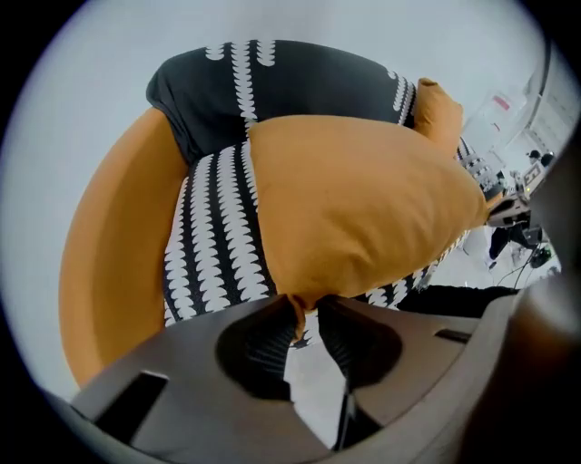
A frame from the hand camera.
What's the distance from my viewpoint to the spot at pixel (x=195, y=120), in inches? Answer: 10.1 inches.
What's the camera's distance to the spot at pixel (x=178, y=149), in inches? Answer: 10.1 inches.
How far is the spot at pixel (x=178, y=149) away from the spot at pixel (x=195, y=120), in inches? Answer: 3.6 inches.
